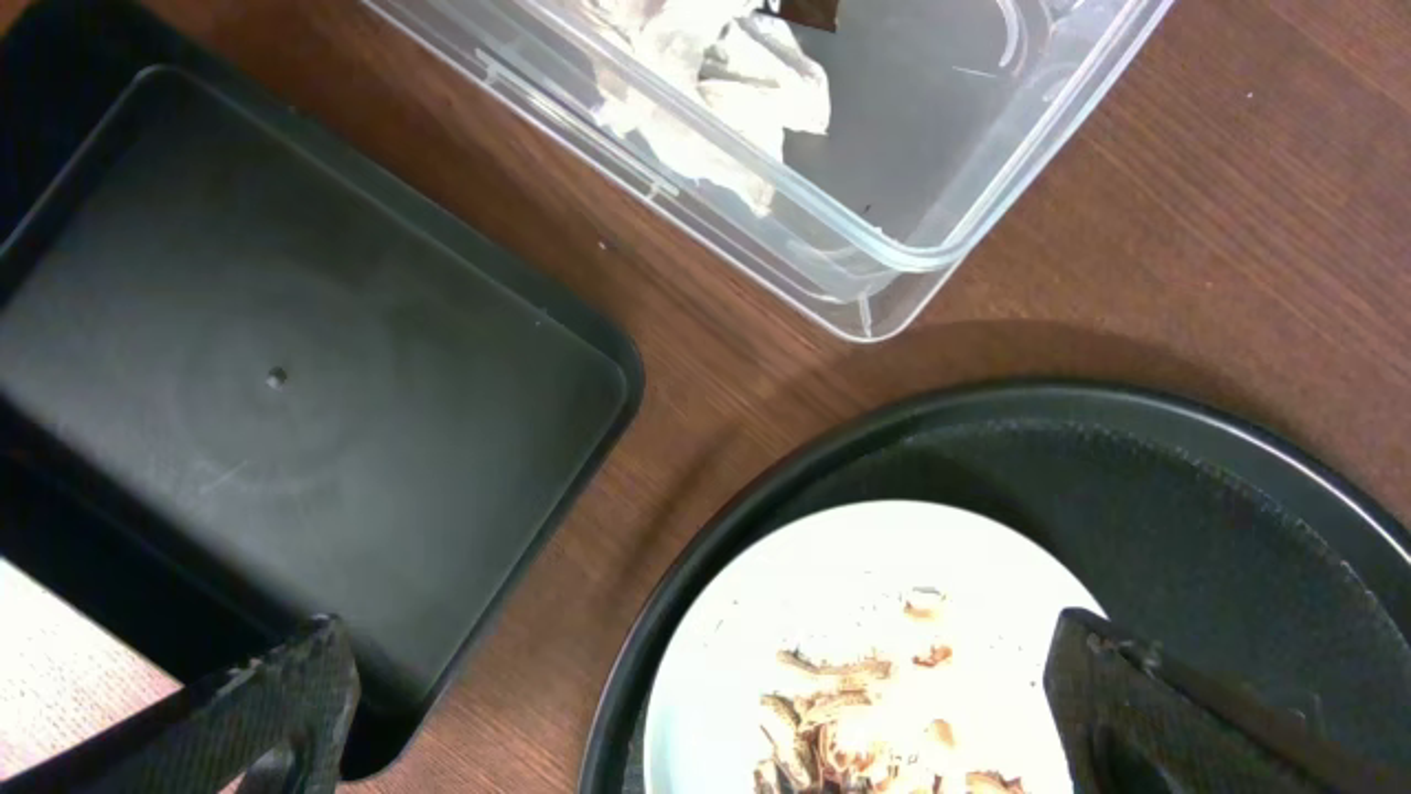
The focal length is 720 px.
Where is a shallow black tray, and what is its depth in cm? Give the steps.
Position in the image: (320, 400)
Edges: (71, 599), (362, 159)
Span in the image = sqrt((362 - 71)^2 + (599 - 159)^2) = 528 px
Real span ≈ 19.3 cm
Distance = focal length * real span / span in the image = 720 * 19.3 / 528 = 26.3 cm
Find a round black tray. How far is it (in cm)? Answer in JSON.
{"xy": [1237, 554], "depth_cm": 28.8}
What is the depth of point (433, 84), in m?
0.30
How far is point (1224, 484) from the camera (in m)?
0.29
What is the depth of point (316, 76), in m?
0.30
